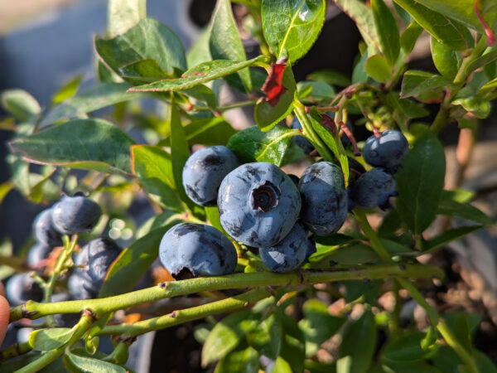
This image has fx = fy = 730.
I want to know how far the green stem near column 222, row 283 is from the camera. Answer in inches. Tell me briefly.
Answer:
The green stem near column 222, row 283 sits 5.6 inches from the camera.
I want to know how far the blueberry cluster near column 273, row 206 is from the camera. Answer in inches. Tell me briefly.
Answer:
The blueberry cluster near column 273, row 206 sits 5.4 inches from the camera.
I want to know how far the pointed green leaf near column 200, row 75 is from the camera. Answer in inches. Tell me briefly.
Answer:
The pointed green leaf near column 200, row 75 sits 5.1 inches from the camera.
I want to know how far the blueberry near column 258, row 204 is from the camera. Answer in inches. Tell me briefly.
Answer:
The blueberry near column 258, row 204 sits 5.5 inches from the camera.
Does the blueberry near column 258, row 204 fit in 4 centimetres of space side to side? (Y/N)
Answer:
Y.
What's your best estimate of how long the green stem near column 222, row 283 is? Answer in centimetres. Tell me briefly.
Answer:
The estimated length of the green stem near column 222, row 283 is 8.5 centimetres.
